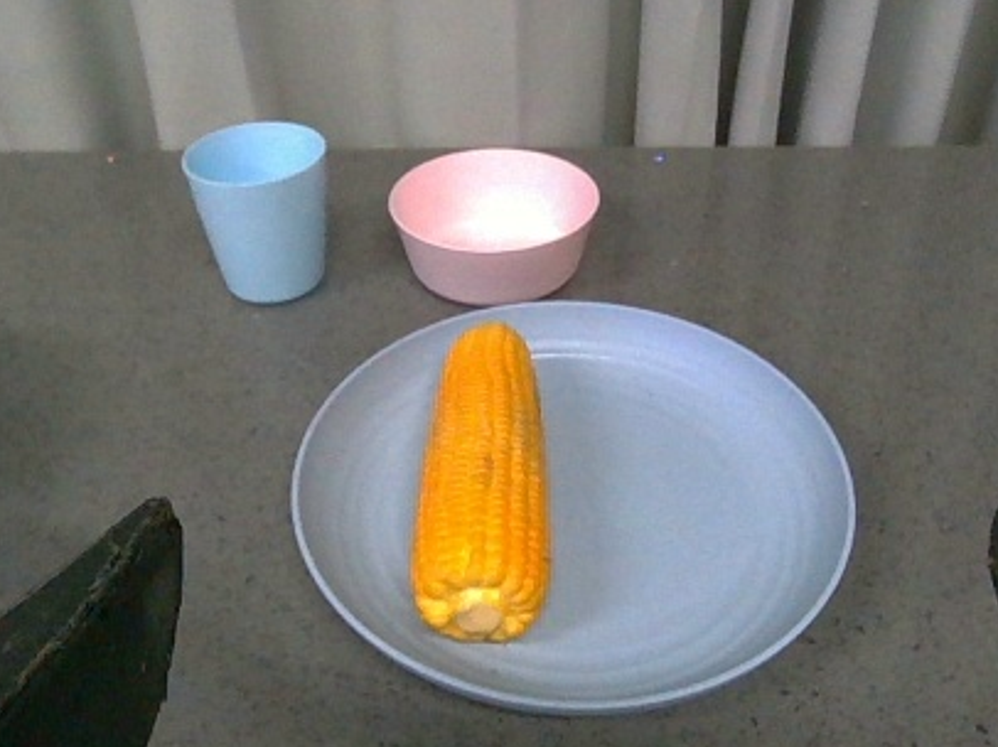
The vertical direction in the picture that takes the pink bowl located at (492, 222) to the plate located at (701, 475) is down.
To reach the plate located at (701, 475), the corn would have to move horizontally in the image, toward the right.
Considering only the image's vertical axis, the way the cup lies from the plate located at (701, 475) is up.
The translation of the corn located at (483, 524) that puts it where the pink bowl located at (492, 222) is, in camera coordinates, is 0.00m to the right, 0.13m up and 0.25m forward.
